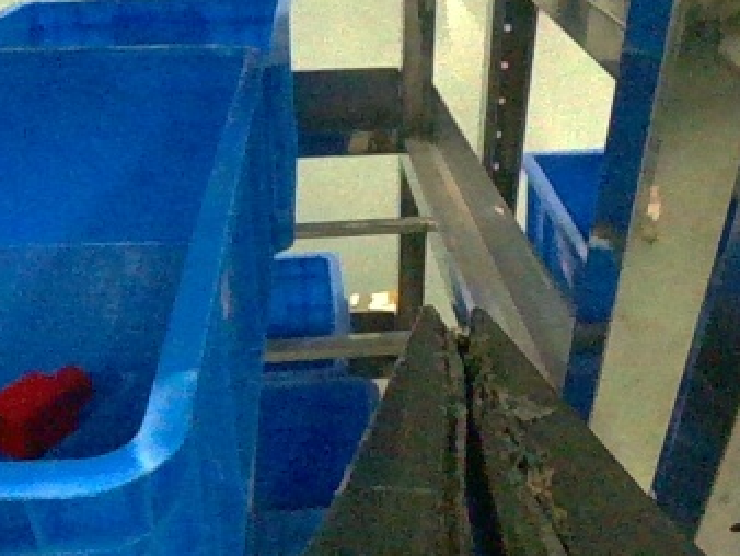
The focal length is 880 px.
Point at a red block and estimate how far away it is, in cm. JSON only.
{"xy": [31, 414], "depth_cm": 47.9}
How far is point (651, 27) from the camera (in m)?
0.30
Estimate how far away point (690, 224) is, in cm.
33.6
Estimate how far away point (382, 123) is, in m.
1.10
